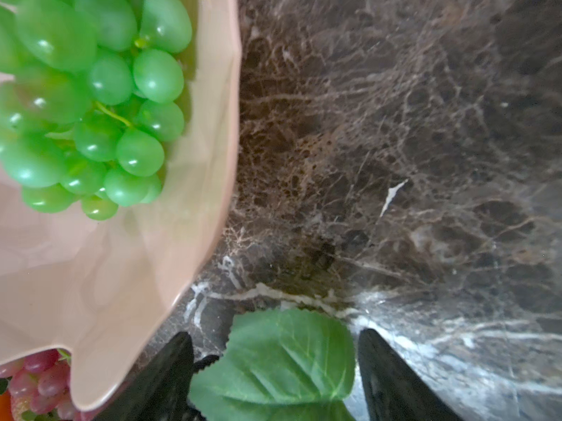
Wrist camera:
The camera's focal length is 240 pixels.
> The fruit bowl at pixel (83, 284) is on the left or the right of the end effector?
Left, judging by the image.
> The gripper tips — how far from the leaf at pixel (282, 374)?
About 0.6 in.
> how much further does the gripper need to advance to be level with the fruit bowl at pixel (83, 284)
The fruit bowl at pixel (83, 284): 2.0 in.
